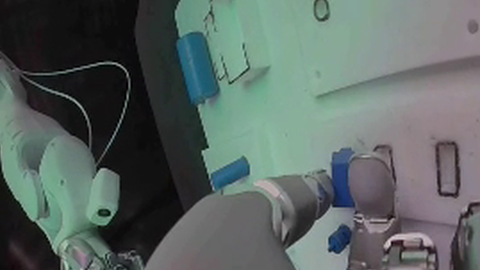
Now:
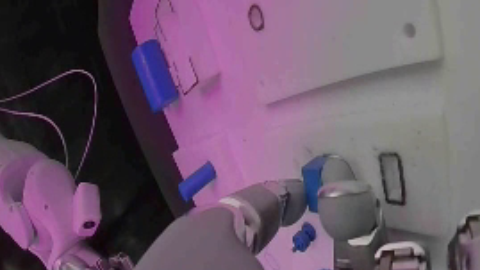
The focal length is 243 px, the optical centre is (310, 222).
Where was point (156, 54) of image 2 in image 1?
[201, 46]
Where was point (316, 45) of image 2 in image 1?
[381, 36]
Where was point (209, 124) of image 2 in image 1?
[249, 119]
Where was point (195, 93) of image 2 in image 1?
[238, 87]
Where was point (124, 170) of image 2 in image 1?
[143, 171]
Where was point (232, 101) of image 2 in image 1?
[280, 93]
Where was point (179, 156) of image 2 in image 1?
[208, 154]
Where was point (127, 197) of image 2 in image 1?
[143, 199]
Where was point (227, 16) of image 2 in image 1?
[287, 8]
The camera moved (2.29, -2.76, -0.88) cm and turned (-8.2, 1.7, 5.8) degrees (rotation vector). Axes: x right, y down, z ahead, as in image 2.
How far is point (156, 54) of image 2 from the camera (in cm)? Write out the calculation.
Same point in image 1: (201, 46)
Lens distortion: too large to triangulate
Estimated depth ≈ 19.5 cm
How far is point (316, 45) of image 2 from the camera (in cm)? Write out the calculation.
Same point in image 1: (381, 36)
Lens distortion: too large to triangulate
Estimated depth ≈ 11.0 cm
